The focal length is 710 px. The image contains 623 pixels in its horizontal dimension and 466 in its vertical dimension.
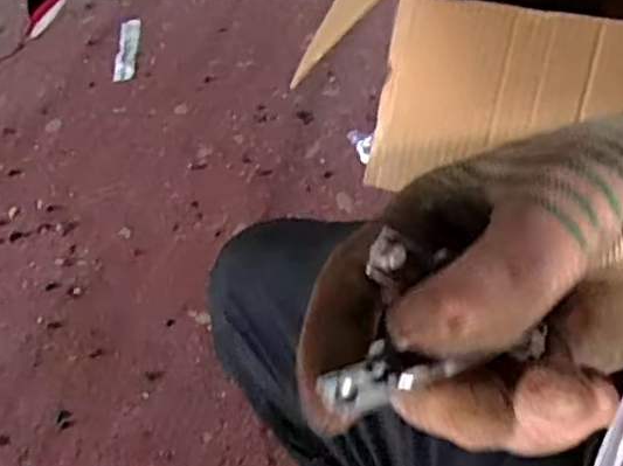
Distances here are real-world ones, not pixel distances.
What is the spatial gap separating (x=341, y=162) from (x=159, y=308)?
1.382ft

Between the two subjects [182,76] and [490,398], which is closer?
[490,398]

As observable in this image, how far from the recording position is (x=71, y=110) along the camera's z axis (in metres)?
1.400

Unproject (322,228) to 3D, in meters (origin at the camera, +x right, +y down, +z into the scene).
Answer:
(0.008, -0.004, 0.542)

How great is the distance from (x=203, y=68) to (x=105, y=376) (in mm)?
720

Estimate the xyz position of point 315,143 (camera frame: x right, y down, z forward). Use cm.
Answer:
(0.6, -16.8, 132.1)

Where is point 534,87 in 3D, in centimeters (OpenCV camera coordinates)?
(16.3, -10.7, 52.6)

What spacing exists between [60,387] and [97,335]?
9.0 cm

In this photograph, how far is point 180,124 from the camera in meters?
1.356

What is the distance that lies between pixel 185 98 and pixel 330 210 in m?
0.405

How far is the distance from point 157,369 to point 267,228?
1.731 feet

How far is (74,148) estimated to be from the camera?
4.312ft

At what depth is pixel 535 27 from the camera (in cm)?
52.7

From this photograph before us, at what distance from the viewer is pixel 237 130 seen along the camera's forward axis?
1343 mm

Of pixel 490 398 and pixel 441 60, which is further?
pixel 441 60

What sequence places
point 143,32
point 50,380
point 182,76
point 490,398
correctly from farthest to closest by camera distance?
1. point 143,32
2. point 182,76
3. point 50,380
4. point 490,398

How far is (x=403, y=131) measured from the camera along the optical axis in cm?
56.0

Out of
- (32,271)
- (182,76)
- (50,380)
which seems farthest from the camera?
(182,76)

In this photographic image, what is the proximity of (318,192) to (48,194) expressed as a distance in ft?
1.559

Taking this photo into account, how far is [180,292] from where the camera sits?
3.567ft

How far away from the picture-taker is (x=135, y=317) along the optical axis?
1054 millimetres

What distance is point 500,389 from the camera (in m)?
0.185
